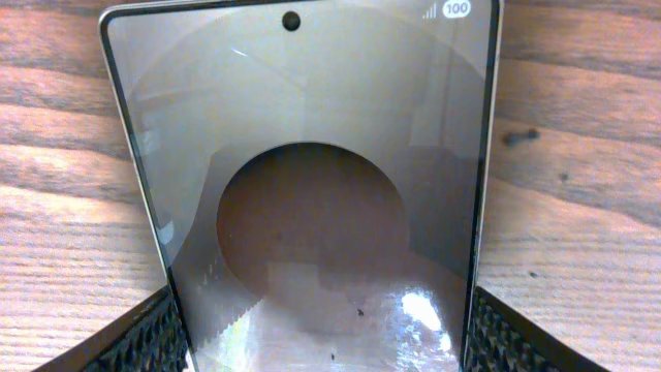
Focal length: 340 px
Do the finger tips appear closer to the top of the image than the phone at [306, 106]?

No.

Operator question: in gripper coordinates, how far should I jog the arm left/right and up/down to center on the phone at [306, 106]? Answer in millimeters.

It's 5 mm to the left and 55 mm up.

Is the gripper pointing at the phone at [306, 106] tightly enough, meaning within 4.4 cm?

No

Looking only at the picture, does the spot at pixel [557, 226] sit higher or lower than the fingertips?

The spot at pixel [557, 226] is higher in the picture.

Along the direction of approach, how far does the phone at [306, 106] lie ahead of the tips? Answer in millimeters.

Around 7 mm to go.

